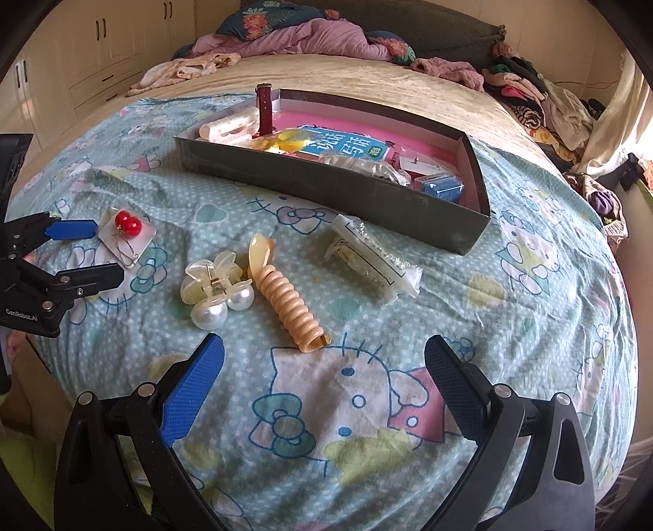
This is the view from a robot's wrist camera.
the dark shallow box at pixel (326, 184) depth value: 18.0cm
direct distance pixel (288, 173)–the dark shallow box at pixel (326, 184): 3.1cm
more remote of the orange spiral hair clip at pixel (285, 302) and pixel (420, 64): pixel (420, 64)
estimated 3D distance, pixel (332, 288) to the orange spiral hair clip at pixel (285, 302): 3.5cm
